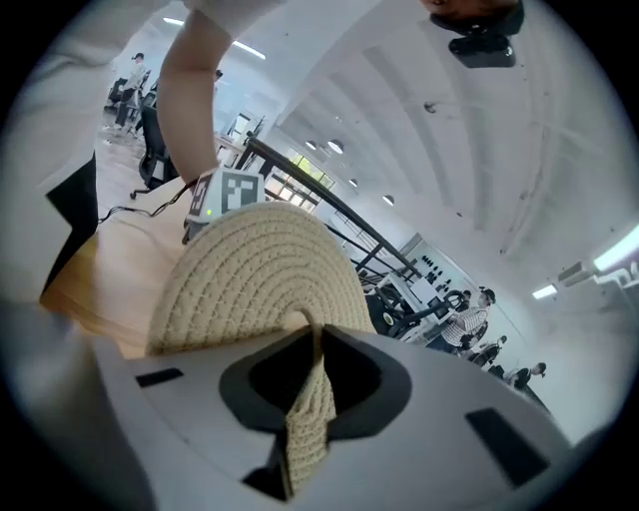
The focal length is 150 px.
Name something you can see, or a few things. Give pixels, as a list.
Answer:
- lifted-off lid [259, 275]

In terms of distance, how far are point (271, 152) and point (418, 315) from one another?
5.358 feet

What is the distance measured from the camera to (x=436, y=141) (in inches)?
101.08

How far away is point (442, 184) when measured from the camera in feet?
12.274

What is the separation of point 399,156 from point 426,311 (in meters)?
5.217

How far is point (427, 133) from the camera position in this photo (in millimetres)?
2560

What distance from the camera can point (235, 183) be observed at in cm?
16.5

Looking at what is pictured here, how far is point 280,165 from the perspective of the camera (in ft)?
2.747

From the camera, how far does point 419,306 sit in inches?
60.77

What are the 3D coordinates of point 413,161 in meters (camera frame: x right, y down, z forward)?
(3.060, -2.966, 3.883)

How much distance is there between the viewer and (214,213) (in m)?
0.148

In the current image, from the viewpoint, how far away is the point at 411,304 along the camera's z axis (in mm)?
1495

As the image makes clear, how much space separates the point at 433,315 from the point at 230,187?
2.194 meters

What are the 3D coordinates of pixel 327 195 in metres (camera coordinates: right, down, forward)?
(0.073, -0.434, 1.065)
